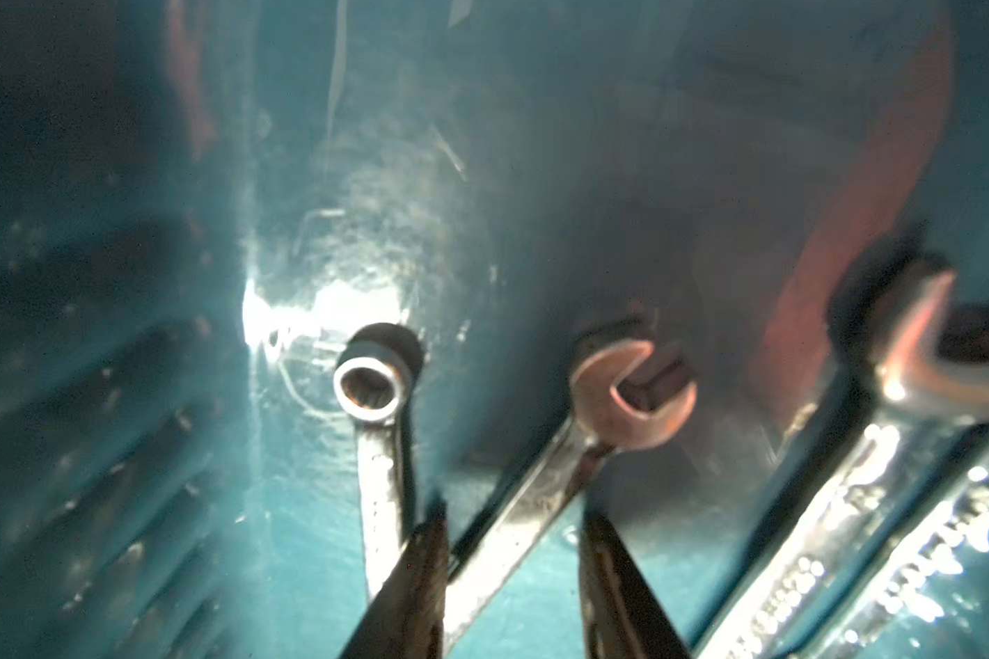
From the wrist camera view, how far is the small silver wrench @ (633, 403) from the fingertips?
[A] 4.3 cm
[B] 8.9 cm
[A]
